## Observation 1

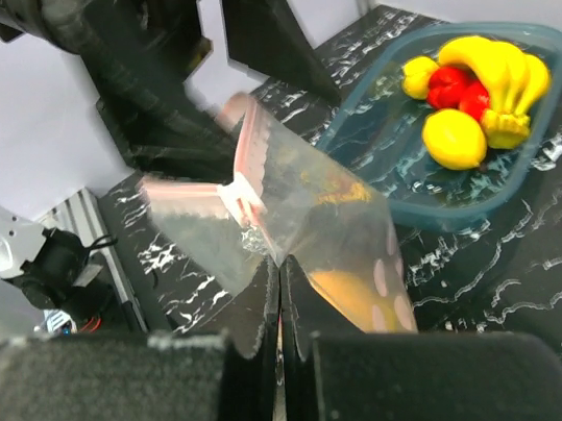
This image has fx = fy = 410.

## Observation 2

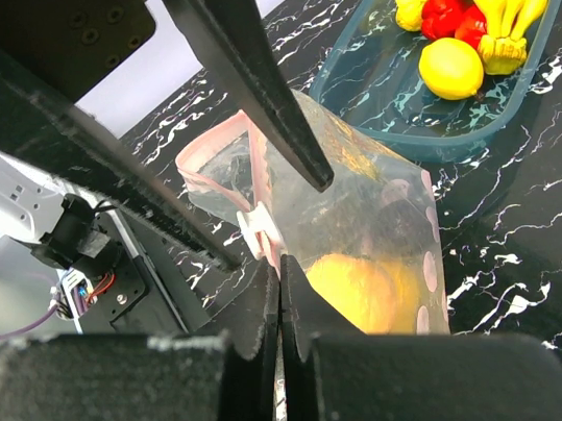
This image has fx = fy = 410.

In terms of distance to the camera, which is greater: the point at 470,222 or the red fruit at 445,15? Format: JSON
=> {"answer": "red fruit at 445,15"}
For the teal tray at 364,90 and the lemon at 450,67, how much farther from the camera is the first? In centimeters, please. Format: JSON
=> {"answer_cm": 12}
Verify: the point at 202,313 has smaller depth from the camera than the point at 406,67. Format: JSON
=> {"answer": true}
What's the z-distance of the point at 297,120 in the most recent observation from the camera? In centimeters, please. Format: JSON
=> {"answer_cm": 11}
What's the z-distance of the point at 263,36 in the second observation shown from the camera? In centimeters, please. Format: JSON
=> {"answer_cm": 10}
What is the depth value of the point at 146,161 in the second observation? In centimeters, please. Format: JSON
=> {"answer_cm": 72}
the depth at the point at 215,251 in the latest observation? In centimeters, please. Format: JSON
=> {"answer_cm": 12}
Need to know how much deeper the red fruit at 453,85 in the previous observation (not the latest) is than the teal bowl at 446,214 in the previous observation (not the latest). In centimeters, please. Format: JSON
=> {"answer_cm": 15}
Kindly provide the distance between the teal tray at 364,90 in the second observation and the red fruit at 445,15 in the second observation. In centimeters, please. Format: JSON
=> {"answer_cm": 14}
